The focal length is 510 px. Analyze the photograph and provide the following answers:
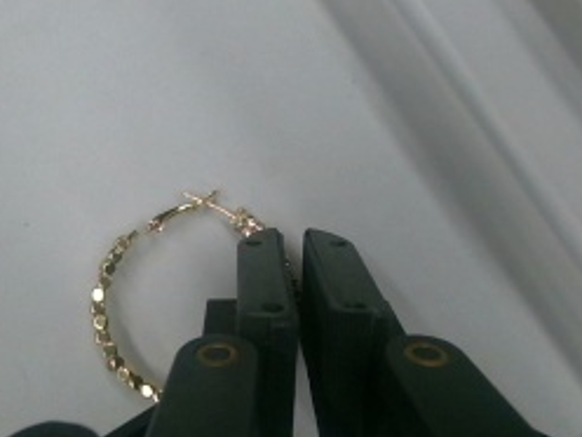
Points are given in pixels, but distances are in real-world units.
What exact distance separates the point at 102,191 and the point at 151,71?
0.029 m

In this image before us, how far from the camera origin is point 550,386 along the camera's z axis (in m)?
0.113

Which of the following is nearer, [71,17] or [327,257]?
[327,257]

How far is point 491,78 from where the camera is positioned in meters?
0.121

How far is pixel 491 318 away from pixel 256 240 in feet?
0.179

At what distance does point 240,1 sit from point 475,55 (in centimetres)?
5.5

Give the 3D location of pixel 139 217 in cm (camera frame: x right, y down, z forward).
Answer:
(-3.3, 0.0, 10.8)

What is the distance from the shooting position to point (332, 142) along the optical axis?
0.115 m

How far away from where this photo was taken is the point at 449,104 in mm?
120

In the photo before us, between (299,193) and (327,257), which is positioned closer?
(327,257)

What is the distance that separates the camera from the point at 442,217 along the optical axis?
0.116 metres

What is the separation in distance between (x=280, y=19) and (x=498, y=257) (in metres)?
0.072

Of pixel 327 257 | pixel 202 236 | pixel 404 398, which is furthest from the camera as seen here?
pixel 202 236

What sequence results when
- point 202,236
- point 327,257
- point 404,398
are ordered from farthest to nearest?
point 202,236
point 327,257
point 404,398

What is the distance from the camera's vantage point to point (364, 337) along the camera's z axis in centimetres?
7.2

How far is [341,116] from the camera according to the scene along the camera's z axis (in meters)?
0.116

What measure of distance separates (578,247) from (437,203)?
0.105ft

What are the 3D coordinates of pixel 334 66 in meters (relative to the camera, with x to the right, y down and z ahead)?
(0.009, -0.034, 0.118)

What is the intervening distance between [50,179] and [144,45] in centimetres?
3.7

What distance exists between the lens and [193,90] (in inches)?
4.47

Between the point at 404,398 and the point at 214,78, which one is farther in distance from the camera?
the point at 214,78

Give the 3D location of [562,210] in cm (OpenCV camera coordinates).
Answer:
(5.9, -0.2, 11.9)

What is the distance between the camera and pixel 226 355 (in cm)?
6.6
